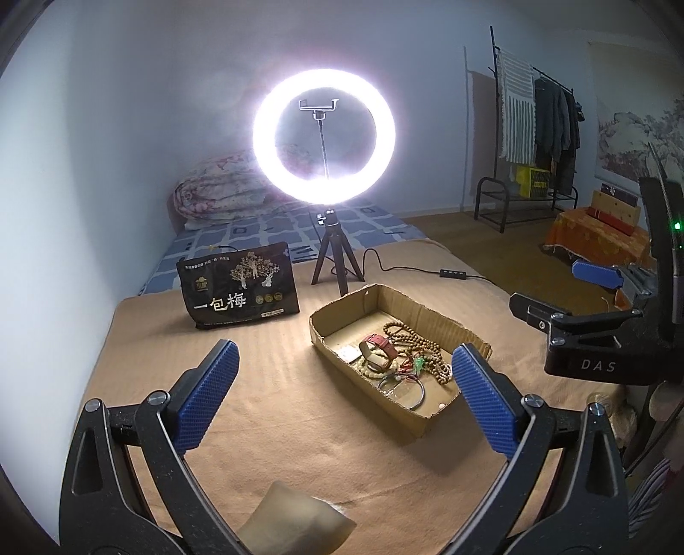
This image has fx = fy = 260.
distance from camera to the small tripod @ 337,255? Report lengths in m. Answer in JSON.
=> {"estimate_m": 0.541}
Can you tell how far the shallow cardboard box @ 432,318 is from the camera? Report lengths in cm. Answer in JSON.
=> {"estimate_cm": 42.6}
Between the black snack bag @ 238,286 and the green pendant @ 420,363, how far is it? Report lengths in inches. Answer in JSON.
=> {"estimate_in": 14.3}
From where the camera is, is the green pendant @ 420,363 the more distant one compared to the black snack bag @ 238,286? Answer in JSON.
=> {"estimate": false}
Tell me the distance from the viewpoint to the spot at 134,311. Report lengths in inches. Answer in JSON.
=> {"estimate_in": 20.7}
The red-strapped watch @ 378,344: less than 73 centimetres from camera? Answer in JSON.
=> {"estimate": true}
